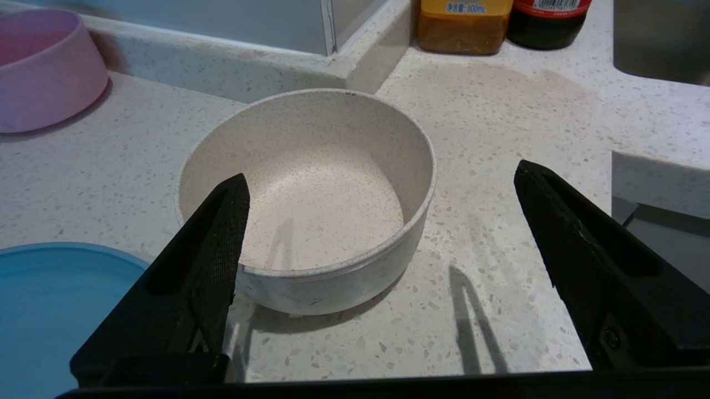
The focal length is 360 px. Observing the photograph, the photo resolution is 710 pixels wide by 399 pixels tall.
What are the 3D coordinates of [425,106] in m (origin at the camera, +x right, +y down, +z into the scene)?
(0.053, -0.073, 0.271)

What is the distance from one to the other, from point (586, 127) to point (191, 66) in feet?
0.985

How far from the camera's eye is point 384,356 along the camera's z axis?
157mm

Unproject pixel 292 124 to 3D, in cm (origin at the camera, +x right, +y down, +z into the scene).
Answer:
(-3.6, -4.5, 20.5)

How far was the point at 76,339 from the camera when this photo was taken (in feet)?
0.535

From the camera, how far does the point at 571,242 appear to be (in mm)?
100

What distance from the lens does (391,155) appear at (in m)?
0.202

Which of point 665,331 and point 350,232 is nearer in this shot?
point 665,331

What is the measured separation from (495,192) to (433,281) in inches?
2.88

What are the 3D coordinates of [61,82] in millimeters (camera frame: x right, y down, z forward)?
(-220, -91, 265)

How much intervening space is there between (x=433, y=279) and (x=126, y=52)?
31.9 cm

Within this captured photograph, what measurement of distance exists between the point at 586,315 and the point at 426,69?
0.253 m

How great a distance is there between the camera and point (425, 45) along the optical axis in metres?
0.318

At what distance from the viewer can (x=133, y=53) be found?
0.999 ft

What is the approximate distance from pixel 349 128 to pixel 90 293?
0.159 metres

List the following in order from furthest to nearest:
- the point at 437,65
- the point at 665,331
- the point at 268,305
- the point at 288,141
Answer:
the point at 437,65 → the point at 288,141 → the point at 268,305 → the point at 665,331

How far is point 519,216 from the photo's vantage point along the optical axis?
0.660ft

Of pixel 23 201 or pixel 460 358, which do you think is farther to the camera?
pixel 23 201

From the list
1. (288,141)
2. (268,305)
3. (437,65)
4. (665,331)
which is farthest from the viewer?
(437,65)

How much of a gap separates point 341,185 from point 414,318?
91mm

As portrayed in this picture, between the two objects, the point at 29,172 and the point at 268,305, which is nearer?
the point at 268,305

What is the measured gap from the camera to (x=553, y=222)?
0.109 metres

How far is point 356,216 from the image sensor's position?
0.204 m
